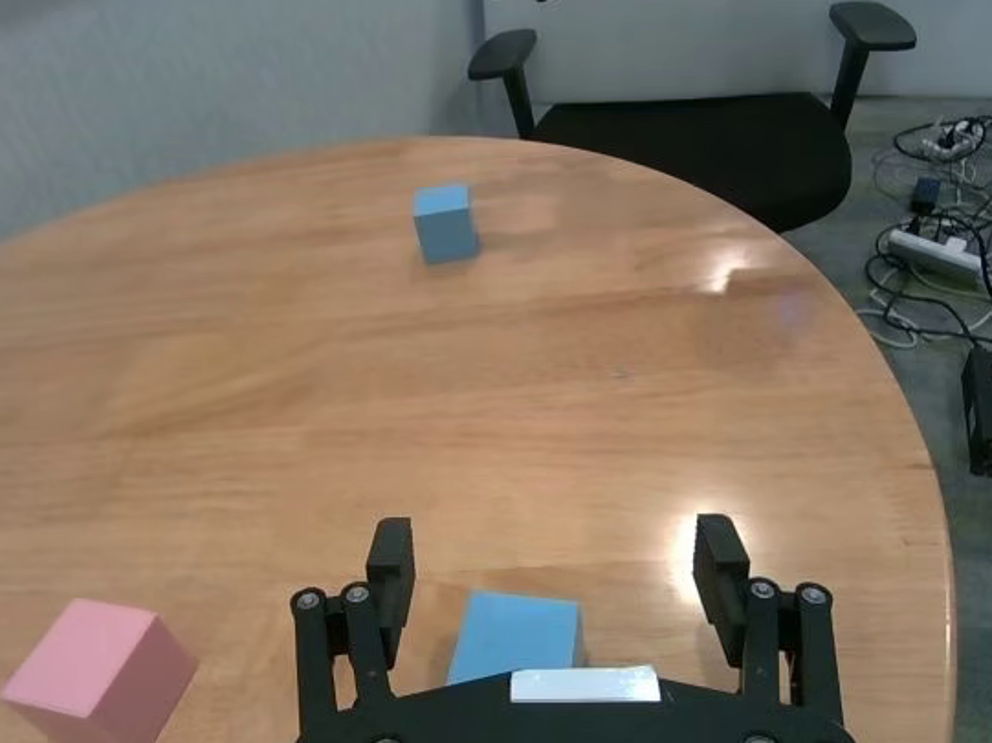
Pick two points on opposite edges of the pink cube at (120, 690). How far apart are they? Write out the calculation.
True size ~ 4.2 cm
Endpoints: (47, 633), (163, 724)
Size in pixels = sqrt((163 - 47)**2 + (724 - 633)**2) = 147 px
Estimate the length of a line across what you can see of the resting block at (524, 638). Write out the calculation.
True size ~ 3.1 cm
Endpoints: (459, 638), (580, 638)
Size in pixels = 580 - 459 = 121 px
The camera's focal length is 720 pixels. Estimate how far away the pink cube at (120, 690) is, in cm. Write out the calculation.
Depth = focal length * true size / size in pixels = 720 * 4.2 / 147 = 20.6 cm
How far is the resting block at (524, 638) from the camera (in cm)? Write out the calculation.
Depth = focal length * true size / size in pixels = 720 * 3.1 / 121 = 18.4 cm
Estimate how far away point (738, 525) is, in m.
0.235
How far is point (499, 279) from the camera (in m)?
0.372
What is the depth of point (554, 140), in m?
1.319
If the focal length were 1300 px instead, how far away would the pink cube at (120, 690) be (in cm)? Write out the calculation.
Depth = focal length * true size / size in pixels = 1300 * 4.2 / 147 = 37.1 cm
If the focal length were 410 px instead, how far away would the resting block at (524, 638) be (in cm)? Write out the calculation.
Depth = focal length * true size / size in pixels = 410 * 3.1 / 121 = 10.5 cm
